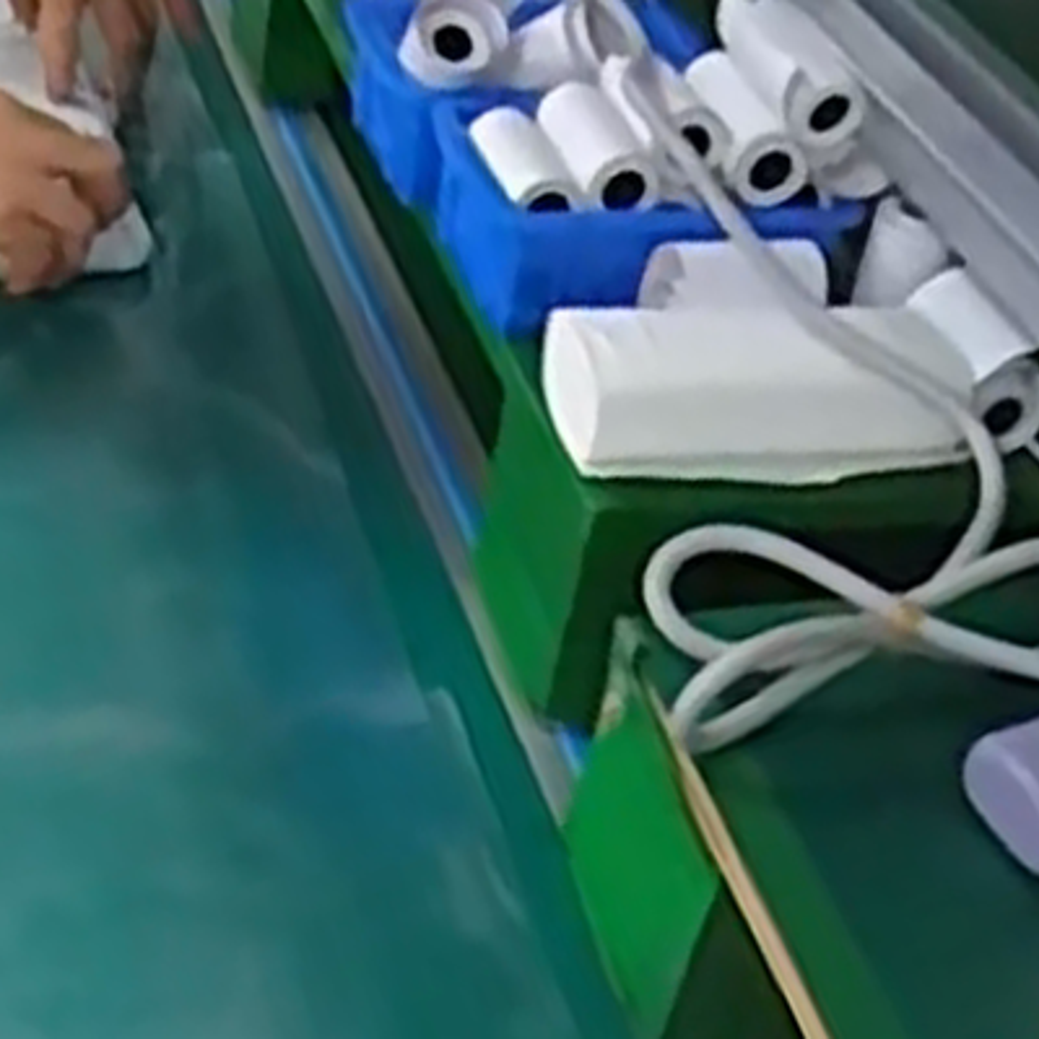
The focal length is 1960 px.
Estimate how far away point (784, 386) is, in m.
0.663
